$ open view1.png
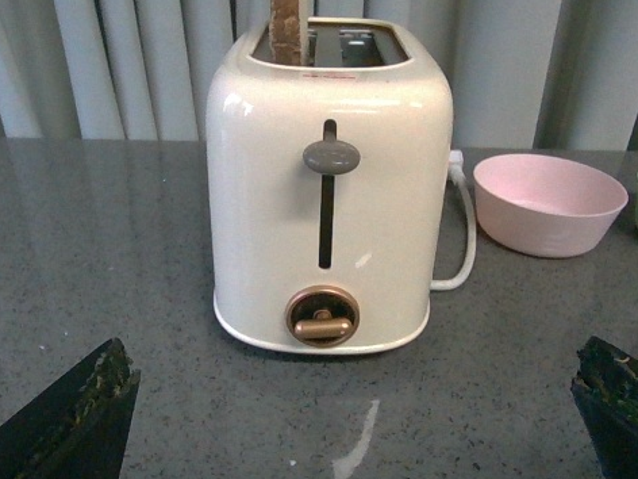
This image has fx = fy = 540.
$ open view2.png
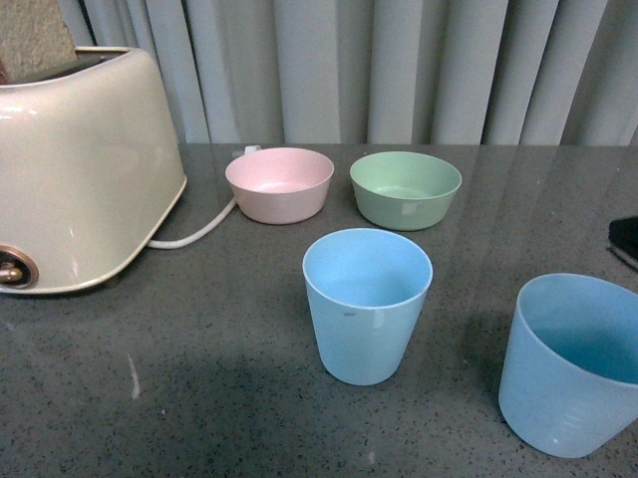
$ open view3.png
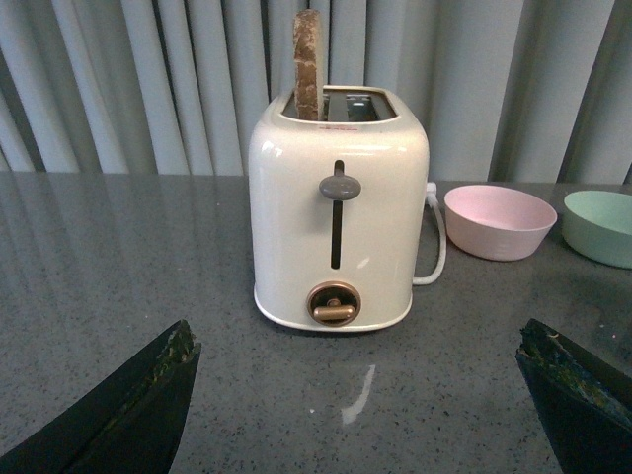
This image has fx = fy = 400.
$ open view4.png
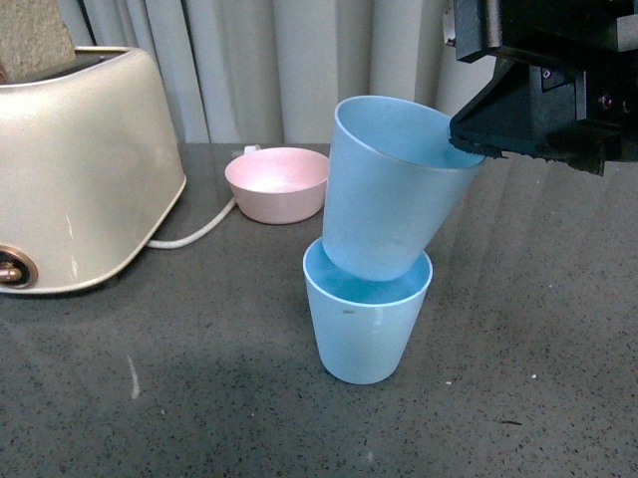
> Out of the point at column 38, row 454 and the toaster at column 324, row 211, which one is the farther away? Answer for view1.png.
the toaster at column 324, row 211
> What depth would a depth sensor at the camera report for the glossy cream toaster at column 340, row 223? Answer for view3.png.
25.2 cm
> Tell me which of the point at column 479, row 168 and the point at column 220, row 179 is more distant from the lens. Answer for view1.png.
the point at column 479, row 168
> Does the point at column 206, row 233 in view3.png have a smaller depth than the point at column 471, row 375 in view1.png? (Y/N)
N
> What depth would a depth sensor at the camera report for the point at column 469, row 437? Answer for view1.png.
27.4 cm
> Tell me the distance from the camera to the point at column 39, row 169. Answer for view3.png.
65.5 cm
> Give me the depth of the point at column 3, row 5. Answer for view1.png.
55.0 cm
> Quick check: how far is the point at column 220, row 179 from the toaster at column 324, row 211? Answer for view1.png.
5.4 cm
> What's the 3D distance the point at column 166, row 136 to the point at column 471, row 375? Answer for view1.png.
45.3 cm
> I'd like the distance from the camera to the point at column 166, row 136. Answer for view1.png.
62.2 cm
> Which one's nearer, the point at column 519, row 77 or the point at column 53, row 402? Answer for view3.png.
the point at column 53, row 402
